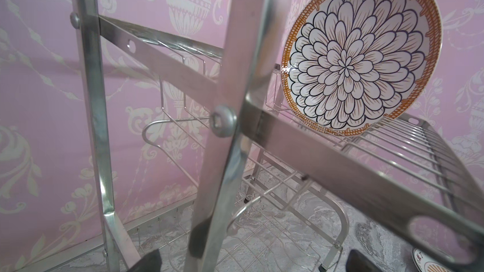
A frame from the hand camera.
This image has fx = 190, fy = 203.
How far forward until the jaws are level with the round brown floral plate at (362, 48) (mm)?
248mm.
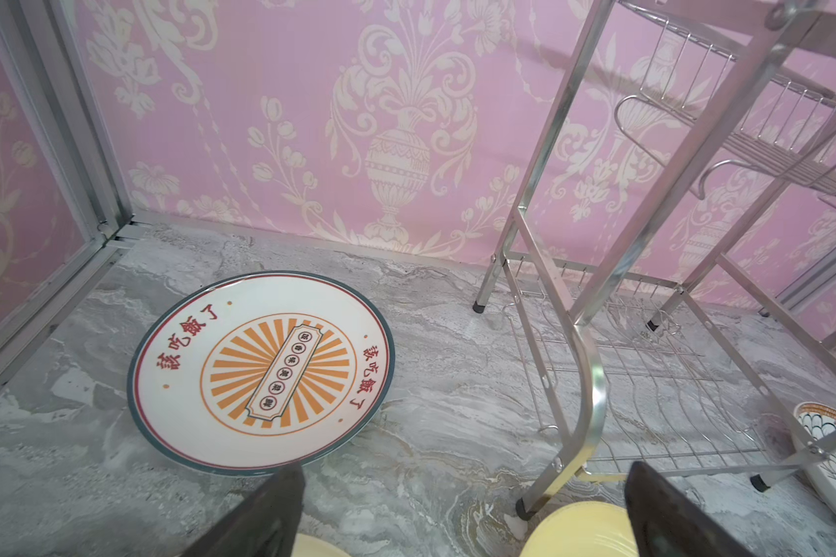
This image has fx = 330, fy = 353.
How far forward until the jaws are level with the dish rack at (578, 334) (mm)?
138mm.
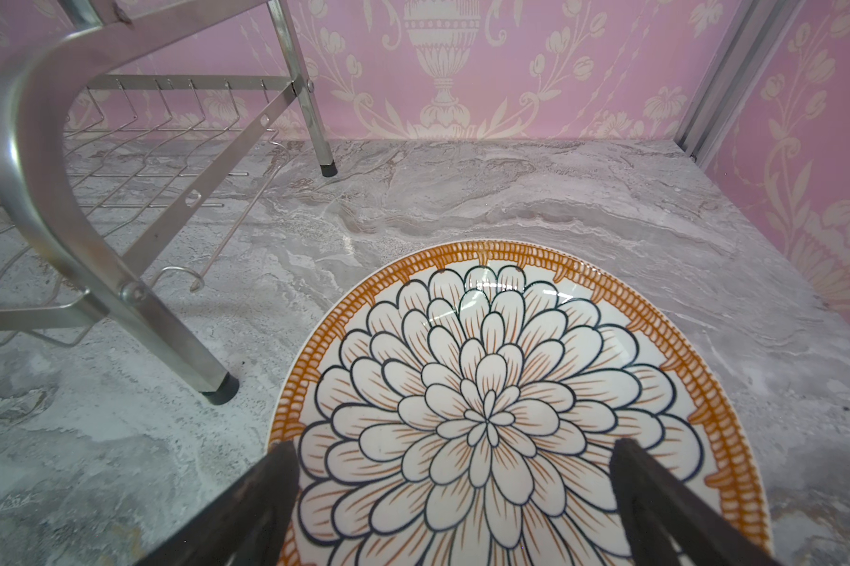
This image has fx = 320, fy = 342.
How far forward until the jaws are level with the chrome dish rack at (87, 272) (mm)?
43mm.
